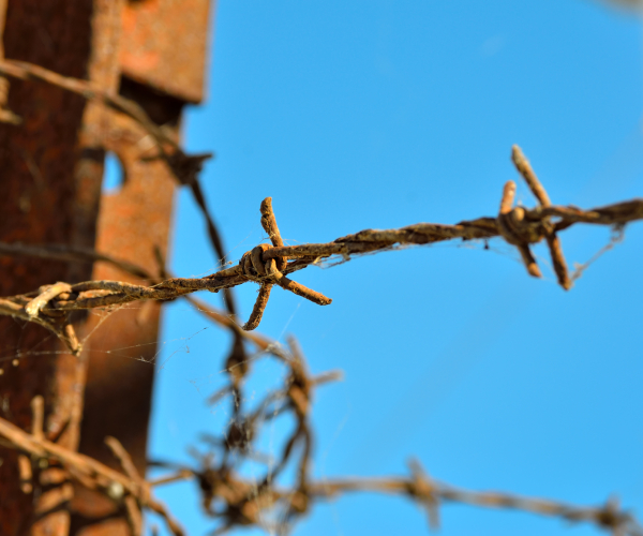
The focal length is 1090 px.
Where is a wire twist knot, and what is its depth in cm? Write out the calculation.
Pixel: (271, 270)
Opposite edges: (258, 324), (262, 202)
Span in pixels = sqrt((262 - 258)^2 + (324 - 202)^2) = 122 px
Actual span ≈ 3.5 cm
Distance from the camera = focal length * actual span / span in pixels = 1090 * 3.5 / 122 = 31.3 cm
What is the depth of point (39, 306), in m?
0.355
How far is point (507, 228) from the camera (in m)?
0.287
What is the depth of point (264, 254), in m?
0.311
